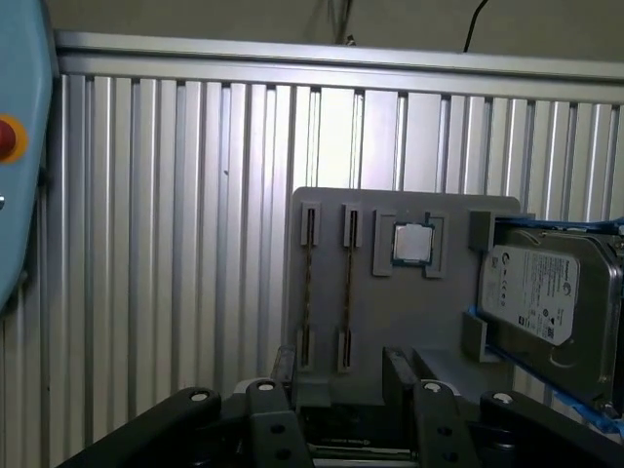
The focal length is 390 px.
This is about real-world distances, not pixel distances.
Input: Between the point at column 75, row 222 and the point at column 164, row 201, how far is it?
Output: 8.2 centimetres
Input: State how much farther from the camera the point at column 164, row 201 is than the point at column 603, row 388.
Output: 13.3 centimetres
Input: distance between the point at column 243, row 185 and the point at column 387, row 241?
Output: 13.7 centimetres
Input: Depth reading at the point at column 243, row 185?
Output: 34.6 centimetres
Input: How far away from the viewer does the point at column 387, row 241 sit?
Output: 33.6 centimetres
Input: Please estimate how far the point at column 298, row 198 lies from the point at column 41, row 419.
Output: 31.5 centimetres
